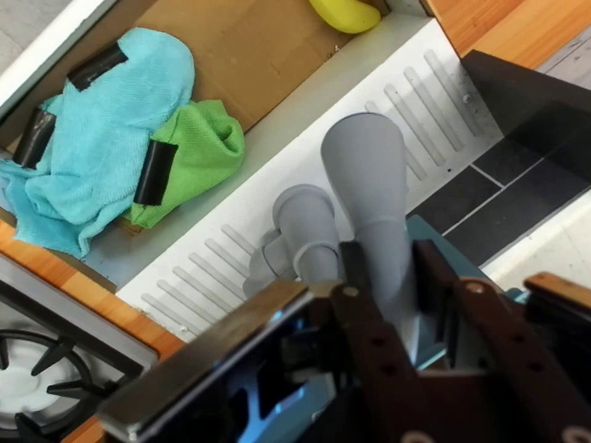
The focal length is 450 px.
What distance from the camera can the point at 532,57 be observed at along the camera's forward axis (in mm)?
327

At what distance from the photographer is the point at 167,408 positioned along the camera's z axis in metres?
0.082

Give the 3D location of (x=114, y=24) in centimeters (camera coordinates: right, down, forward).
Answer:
(-14.1, -15.4, 36.0)

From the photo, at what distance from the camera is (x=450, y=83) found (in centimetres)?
32.9

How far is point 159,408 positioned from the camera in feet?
0.276

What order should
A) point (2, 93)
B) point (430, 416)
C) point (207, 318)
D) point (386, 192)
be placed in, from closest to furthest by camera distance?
point (430, 416)
point (386, 192)
point (2, 93)
point (207, 318)

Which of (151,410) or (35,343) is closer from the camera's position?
(151,410)

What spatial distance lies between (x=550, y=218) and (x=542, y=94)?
79 millimetres

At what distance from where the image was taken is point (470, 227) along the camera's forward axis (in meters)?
0.318

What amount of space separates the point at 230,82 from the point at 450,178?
20.5 cm

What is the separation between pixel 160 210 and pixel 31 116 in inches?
5.16

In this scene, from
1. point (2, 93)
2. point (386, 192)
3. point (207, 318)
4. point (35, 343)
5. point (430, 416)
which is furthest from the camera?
point (207, 318)

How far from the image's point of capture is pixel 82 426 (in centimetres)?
39.4

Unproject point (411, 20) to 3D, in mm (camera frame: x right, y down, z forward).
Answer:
(86, -149, 332)

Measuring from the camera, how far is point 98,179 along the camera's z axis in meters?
0.342

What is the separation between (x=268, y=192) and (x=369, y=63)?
0.403 ft

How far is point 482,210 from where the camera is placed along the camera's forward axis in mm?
322

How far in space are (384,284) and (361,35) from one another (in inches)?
12.51

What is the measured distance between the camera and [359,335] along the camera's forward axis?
99 mm

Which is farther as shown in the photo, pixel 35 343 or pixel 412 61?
pixel 35 343

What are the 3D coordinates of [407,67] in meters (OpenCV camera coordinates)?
(0.080, -0.110, 0.319)

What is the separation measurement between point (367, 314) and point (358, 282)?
2.6 cm

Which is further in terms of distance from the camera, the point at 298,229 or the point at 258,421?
the point at 298,229
